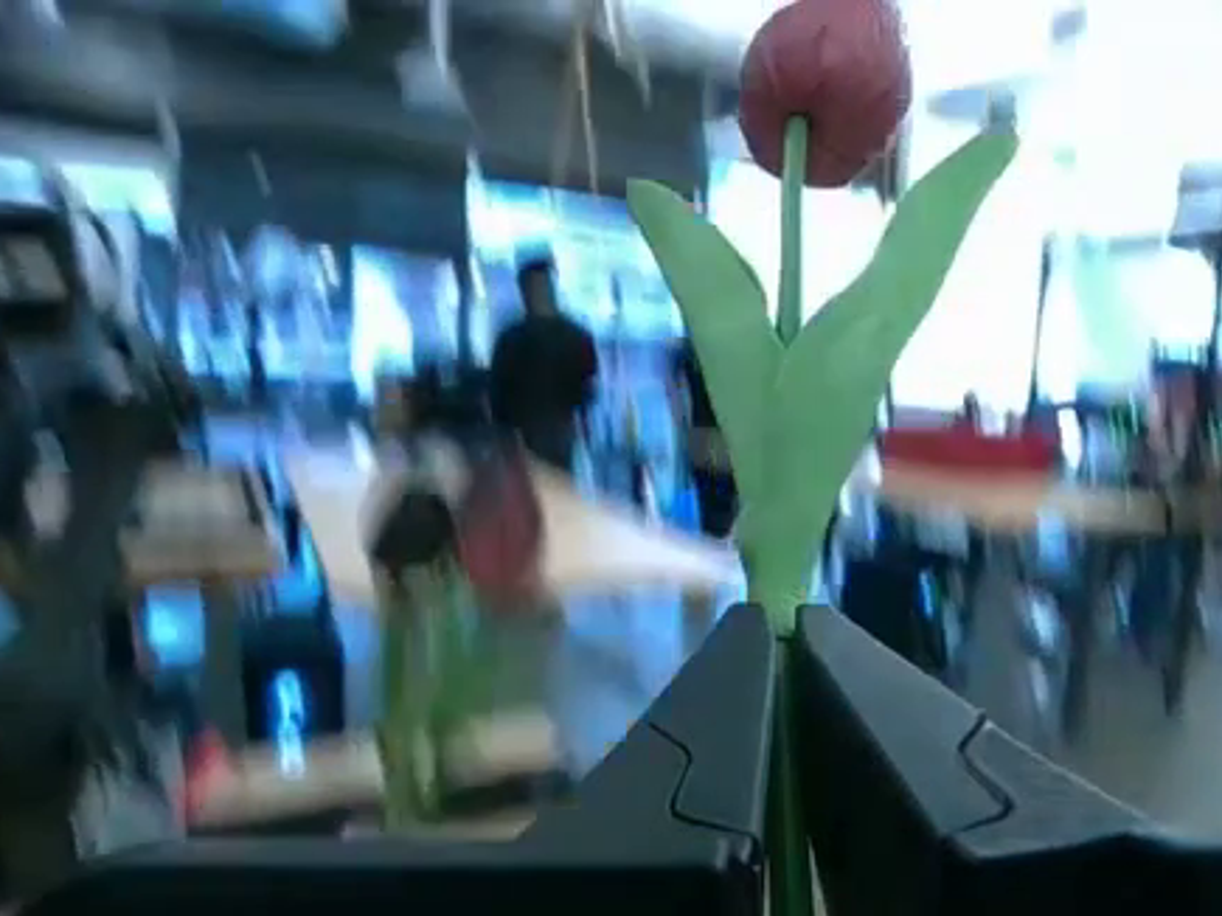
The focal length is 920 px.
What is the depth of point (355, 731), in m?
2.112
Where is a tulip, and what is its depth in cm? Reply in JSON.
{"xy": [827, 88], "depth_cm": 13.4}
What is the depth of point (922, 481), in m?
3.201
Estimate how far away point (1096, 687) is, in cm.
346.3
